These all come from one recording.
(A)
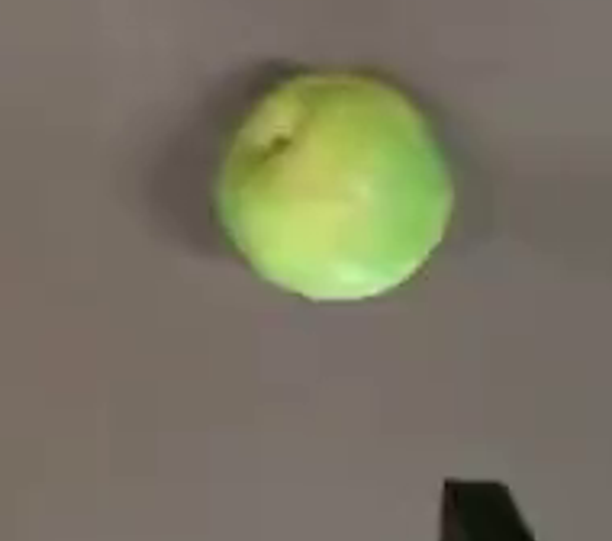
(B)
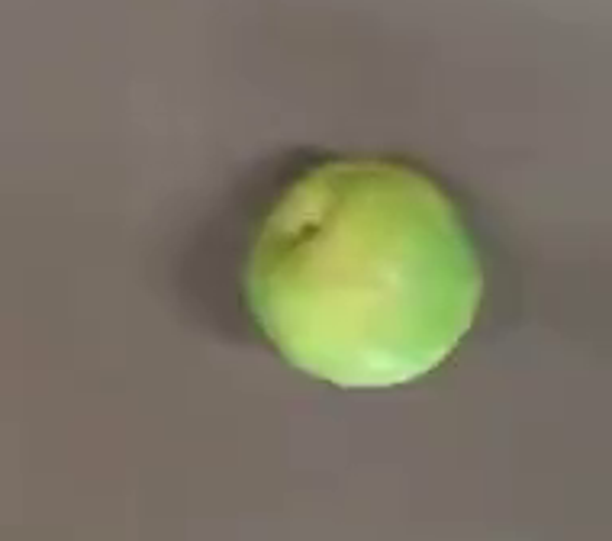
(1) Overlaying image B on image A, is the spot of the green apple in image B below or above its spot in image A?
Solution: below
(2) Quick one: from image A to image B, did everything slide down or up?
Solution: down
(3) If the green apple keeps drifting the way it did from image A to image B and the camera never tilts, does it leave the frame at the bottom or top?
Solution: bottom
